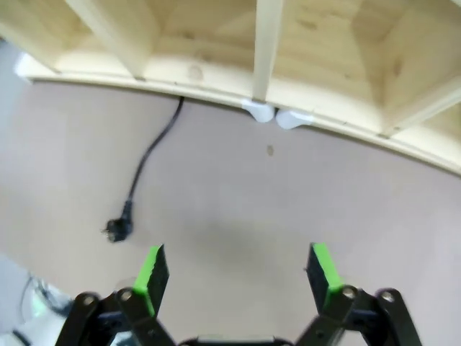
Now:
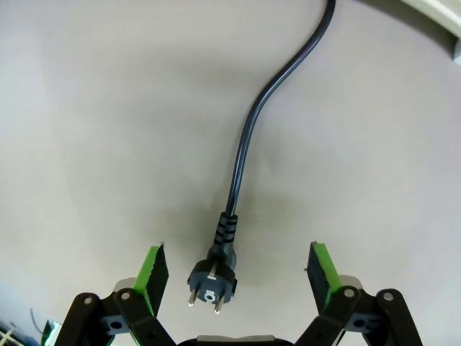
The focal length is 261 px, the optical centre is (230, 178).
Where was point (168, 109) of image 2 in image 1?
[113, 156]
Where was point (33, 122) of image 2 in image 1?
[58, 157]
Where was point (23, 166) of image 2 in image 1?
[48, 177]
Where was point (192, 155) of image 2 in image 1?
[120, 176]
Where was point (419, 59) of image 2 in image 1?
[227, 127]
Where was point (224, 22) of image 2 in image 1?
[137, 122]
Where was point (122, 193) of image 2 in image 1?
[90, 192]
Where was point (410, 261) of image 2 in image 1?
[240, 245]
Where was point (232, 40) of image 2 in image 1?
[139, 129]
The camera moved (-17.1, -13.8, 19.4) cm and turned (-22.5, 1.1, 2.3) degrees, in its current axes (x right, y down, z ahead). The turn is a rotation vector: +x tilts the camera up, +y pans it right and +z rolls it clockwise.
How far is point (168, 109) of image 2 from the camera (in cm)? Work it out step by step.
Match in image 1: (113, 156)
Lens distortion: too large to triangulate
Depth: about 17.6 cm
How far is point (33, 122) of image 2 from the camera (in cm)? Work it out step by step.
Match in image 1: (58, 157)
Lens distortion: too large to triangulate
Depth: about 18.2 cm
